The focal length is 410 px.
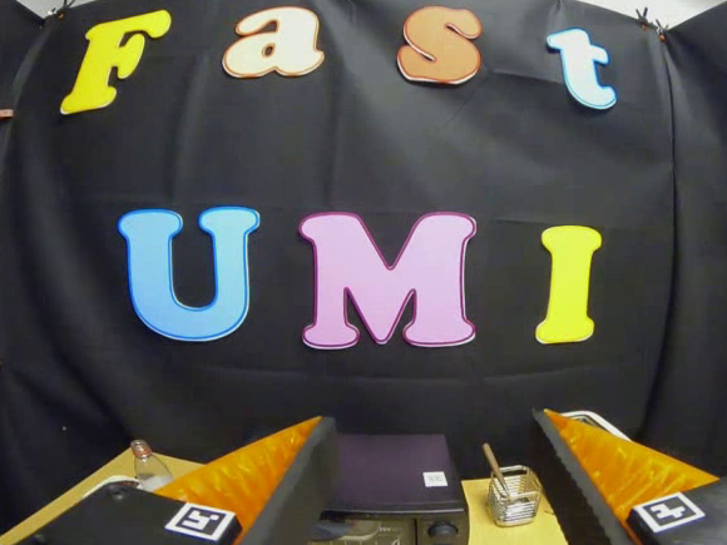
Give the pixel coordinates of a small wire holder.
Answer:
(514,496)

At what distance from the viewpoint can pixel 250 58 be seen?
859 millimetres

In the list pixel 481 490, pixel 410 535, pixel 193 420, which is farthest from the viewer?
pixel 193 420

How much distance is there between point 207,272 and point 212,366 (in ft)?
0.75

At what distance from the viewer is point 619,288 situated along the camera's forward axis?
2.806 feet

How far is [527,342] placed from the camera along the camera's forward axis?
2.779ft

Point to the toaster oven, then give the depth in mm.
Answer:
(389, 508), 424 mm

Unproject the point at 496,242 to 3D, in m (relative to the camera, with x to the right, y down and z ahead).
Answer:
(0.286, -0.074, 0.850)

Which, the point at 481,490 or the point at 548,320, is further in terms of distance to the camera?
the point at 548,320

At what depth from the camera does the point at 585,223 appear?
0.86 meters

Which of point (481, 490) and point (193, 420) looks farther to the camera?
point (193, 420)

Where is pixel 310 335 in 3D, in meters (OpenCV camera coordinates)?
(-0.112, 0.147, 0.832)

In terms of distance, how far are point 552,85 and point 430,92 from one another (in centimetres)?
33.1

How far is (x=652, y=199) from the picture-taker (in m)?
0.87

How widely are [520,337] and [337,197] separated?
0.53 m

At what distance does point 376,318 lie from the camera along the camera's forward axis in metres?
0.83

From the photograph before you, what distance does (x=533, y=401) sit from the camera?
0.84 metres

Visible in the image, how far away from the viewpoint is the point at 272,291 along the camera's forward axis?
32.91 inches

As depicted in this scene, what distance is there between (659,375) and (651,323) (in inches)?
7.07

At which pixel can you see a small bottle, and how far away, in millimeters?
(149, 465), 501 millimeters
